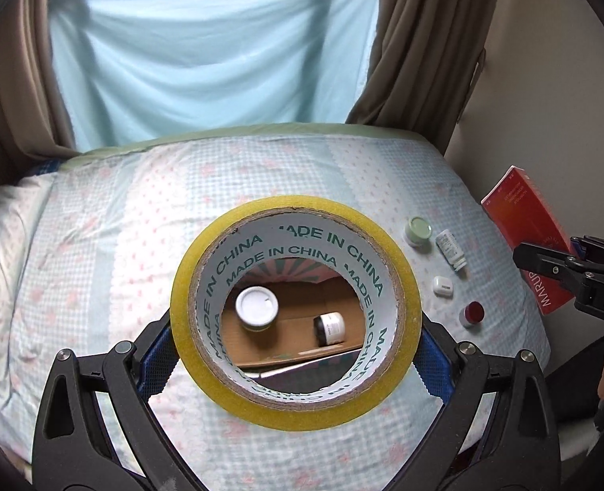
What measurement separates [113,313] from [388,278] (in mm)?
512

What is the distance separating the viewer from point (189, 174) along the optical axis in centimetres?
59.0

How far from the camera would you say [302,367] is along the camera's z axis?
1.276 ft

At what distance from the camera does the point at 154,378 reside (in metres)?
0.067

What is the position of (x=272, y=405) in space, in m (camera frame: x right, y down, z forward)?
(-0.009, 0.052, 0.067)

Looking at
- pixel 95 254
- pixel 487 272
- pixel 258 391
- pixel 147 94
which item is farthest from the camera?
pixel 147 94

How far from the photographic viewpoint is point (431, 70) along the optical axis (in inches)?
26.06

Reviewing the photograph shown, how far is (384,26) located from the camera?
0.542 metres

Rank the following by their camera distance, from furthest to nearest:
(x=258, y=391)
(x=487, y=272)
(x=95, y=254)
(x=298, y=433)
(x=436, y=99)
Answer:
(x=436, y=99) → (x=487, y=272) → (x=95, y=254) → (x=298, y=433) → (x=258, y=391)

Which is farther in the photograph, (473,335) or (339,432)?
(473,335)

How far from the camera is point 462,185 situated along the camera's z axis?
2.468ft

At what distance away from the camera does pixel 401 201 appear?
25.20 inches

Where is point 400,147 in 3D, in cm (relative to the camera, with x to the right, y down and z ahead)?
(35.4, -34.3, 77.8)

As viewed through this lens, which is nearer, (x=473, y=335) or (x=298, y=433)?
(x=298, y=433)

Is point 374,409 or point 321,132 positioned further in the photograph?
point 321,132

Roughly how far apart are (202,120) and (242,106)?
18.0 cm

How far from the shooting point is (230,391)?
0.068 m

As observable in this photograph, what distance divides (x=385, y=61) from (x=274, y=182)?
58.9 centimetres

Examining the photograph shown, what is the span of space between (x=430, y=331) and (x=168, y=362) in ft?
0.338

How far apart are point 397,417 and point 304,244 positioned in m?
0.430

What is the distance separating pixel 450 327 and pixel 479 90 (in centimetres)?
94.0

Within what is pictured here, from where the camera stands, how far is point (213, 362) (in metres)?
0.073

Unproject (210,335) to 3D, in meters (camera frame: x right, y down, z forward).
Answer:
(-0.036, 0.036, 0.087)
